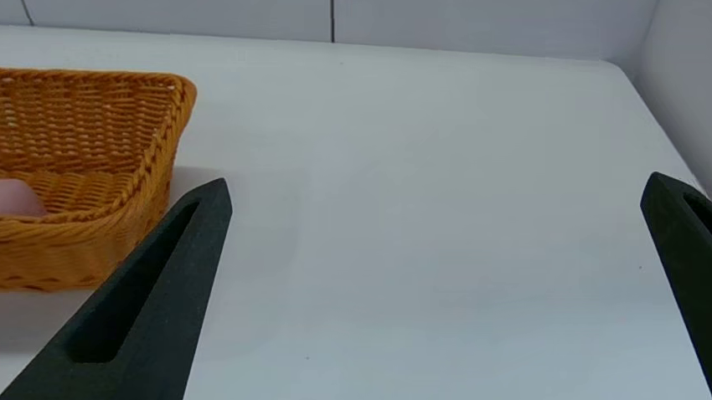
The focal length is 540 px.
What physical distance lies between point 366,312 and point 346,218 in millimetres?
95

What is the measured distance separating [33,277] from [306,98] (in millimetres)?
322

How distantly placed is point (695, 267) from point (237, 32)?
0.680m

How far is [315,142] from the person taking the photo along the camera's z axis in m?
0.507

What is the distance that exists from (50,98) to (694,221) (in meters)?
0.455

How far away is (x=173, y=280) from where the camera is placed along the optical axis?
0.305 ft

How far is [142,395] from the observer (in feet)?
0.263

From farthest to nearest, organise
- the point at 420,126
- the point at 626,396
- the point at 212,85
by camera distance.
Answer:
the point at 212,85, the point at 420,126, the point at 626,396

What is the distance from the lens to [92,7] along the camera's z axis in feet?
2.304

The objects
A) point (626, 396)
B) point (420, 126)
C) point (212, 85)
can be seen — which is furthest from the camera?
point (212, 85)

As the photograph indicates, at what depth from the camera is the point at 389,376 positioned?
0.307m

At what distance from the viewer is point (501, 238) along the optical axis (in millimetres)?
401

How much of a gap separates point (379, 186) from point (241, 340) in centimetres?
18.1

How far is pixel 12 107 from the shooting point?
43.6 centimetres

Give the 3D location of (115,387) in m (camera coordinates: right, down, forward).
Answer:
(-0.032, 0.025, 0.072)

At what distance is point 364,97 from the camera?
1.910 feet

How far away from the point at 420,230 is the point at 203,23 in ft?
1.485

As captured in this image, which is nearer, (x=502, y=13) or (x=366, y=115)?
(x=366, y=115)

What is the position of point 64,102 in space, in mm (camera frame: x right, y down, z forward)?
(-226, -75, 432)

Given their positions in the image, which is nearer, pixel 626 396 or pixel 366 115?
pixel 626 396

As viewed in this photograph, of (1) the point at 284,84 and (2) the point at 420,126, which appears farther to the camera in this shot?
(1) the point at 284,84

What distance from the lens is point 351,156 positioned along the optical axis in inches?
19.26

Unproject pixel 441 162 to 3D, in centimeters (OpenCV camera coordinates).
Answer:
(7.7, -3.3, 48.2)
